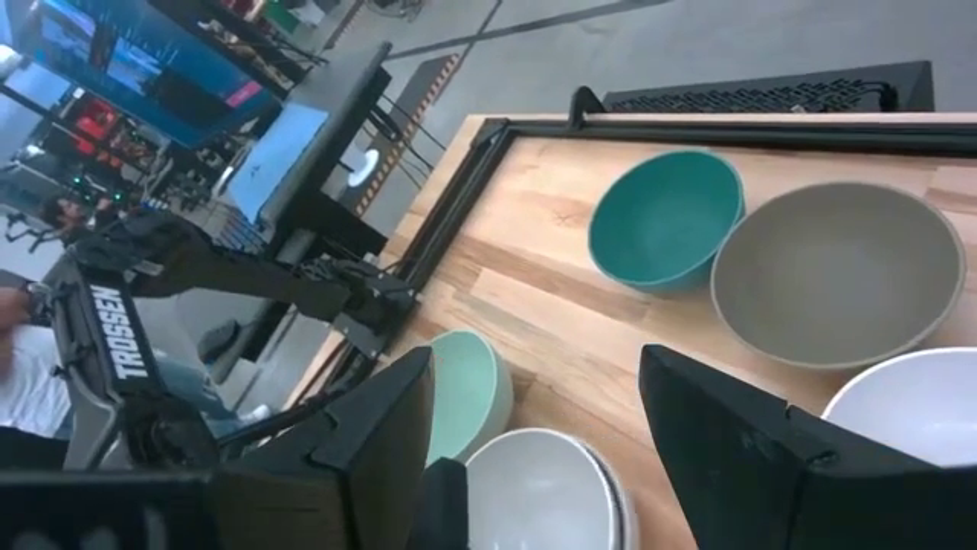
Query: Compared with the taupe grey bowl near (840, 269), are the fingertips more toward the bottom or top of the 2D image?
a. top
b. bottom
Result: b
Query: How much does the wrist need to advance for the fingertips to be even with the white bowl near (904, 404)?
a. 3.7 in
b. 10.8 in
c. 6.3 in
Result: c
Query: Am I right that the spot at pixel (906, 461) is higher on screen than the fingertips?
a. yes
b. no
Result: b
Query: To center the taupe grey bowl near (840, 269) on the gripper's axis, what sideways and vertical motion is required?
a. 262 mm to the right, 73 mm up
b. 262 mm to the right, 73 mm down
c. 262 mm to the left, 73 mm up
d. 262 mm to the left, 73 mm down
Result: b
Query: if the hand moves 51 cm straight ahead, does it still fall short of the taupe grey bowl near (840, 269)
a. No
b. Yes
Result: a
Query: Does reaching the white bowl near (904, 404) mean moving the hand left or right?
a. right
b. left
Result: a
